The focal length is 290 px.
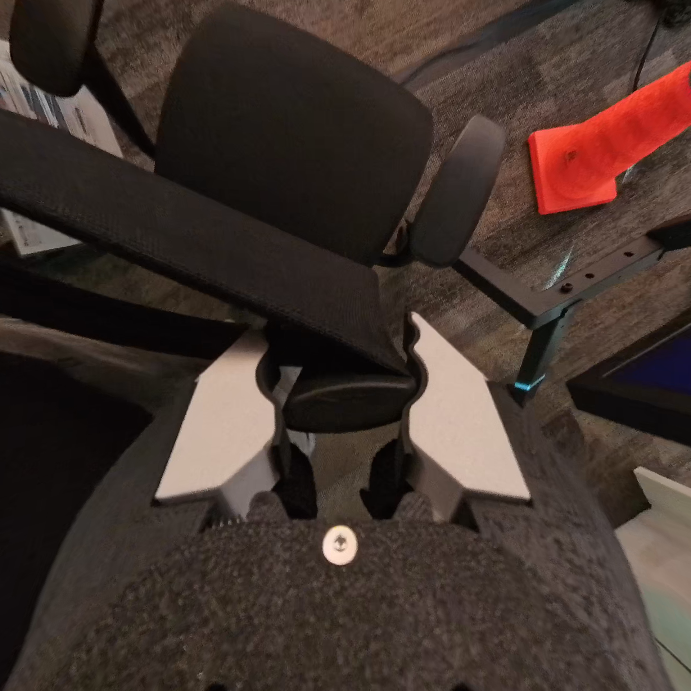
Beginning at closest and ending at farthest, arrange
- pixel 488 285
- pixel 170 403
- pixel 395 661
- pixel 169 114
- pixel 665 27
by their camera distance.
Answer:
pixel 395 661 → pixel 170 403 → pixel 169 114 → pixel 488 285 → pixel 665 27

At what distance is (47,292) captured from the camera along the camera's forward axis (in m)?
0.140

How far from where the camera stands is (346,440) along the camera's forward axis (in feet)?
3.598

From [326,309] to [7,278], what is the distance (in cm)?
15.4

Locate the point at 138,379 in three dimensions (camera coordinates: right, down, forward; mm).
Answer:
(-133, 22, 186)

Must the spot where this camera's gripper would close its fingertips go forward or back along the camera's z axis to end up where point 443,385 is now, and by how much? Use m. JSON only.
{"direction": "back", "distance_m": 0.063}

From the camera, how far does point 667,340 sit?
0.174 meters

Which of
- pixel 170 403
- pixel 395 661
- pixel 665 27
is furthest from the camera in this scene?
pixel 665 27

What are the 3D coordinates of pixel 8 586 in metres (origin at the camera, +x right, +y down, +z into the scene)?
(-0.134, 0.096, 0.115)

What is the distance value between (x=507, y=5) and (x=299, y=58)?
108.0 cm

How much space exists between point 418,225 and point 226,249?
1.336 ft

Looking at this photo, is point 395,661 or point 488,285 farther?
point 488,285

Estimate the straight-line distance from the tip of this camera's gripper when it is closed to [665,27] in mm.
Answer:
1936

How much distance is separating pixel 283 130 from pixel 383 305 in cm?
64.2

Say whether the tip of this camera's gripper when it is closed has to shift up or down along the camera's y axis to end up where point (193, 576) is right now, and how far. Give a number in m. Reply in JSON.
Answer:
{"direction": "down", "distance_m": 0.052}

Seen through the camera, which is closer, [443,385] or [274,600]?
[274,600]

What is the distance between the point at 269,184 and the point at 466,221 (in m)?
0.376

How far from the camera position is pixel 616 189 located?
112.2 cm

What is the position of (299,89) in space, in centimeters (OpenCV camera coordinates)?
(-8.6, -48.3, 54.7)

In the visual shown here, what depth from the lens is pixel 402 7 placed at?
1015 mm

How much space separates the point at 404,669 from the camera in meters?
0.038

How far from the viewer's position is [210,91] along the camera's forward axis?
54.0 centimetres

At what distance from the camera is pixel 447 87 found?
104.7cm

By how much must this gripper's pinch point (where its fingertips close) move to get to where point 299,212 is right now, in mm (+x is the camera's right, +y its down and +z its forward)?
(-91, -250, 428)

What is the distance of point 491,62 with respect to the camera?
105.3 centimetres

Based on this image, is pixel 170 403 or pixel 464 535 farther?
pixel 170 403
